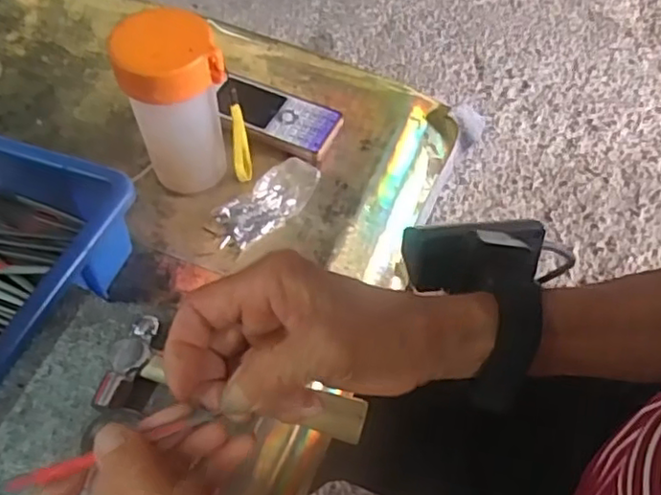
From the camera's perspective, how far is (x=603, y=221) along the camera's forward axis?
3.943ft

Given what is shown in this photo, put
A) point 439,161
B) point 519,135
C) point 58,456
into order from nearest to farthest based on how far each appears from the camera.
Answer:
point 58,456 → point 439,161 → point 519,135

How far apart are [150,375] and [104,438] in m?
0.118

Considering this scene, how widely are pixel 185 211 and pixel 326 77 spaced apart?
0.640 ft

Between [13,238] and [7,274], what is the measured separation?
3.1cm

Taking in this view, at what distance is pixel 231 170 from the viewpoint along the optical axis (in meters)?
0.542

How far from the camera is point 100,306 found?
1.341 feet

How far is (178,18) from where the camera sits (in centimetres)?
45.3

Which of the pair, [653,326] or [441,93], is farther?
[441,93]

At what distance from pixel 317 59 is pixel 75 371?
0.375 metres

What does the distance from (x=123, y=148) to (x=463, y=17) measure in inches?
48.23

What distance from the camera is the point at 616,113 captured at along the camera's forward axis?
1370 millimetres

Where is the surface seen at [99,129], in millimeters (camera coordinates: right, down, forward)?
(-205, -104, 578)

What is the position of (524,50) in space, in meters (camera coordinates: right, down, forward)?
(0.443, -0.447, 1.497)

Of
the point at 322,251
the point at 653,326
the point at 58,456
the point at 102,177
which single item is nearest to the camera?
the point at 653,326

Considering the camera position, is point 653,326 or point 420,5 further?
point 420,5

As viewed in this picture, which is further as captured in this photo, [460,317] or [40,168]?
[40,168]

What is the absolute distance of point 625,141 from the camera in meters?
1.325

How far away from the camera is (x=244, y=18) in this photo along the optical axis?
5.051ft

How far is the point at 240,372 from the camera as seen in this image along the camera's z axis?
0.264 m

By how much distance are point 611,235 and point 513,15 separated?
0.662 meters

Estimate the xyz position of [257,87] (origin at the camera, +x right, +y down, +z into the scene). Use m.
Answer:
(-0.066, -0.143, 0.589)

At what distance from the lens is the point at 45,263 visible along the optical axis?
45.5cm
